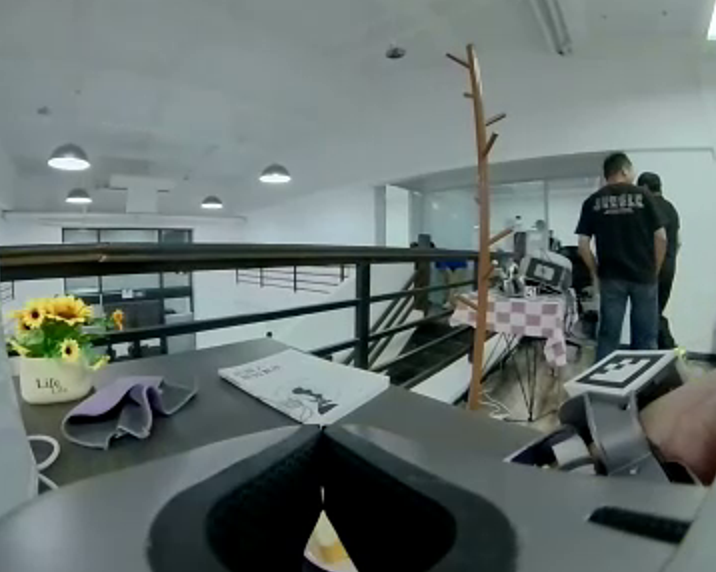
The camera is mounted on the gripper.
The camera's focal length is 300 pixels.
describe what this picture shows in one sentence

A wide-angle view from a gripper over a dark table with a pot of yellow flowers, a purple cloth and a white booklet, with a black railing, a wooden coat stand and two people in dark shirts beyond.

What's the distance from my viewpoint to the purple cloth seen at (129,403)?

about 1.1 ft

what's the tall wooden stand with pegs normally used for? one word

Hanging

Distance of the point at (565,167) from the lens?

about 11.4 ft

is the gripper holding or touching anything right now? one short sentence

No, the black jaws at the bottom don't appear to be gripping anything.

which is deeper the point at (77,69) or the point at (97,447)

the point at (77,69)

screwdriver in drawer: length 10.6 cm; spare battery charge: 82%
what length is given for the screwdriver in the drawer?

10.6 cm

